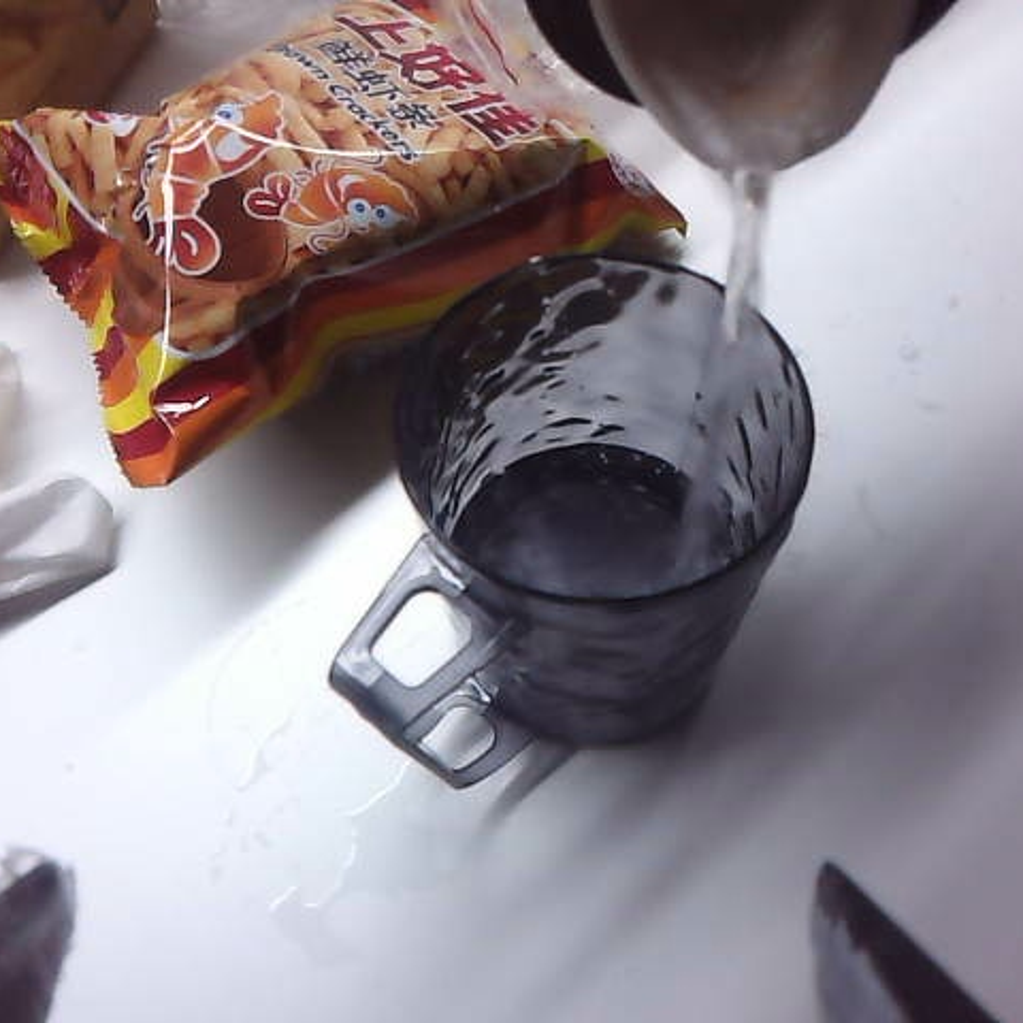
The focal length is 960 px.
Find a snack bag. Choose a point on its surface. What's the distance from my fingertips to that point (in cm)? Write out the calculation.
Where the fingertips would meet: pixel (428, 901), depth ~ 9.5 cm
Snack bag: pixel (316, 203), depth ~ 24.6 cm
Ahead = object depth - fingertip depth = 24.6 - 9.5 = 15.1 cm
Right of the fingertips ~ -4.3 cm
Down from the fingertips ~ -11.7 cm
Distance = sqrt(ahead**2 + right**2 + down**2) = sqrt(15.1**2 + (-4.3)**2 + (-11.7)**2) = 19.6 cm
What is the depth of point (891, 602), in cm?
25.9
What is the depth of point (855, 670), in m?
0.251
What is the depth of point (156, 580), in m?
0.269
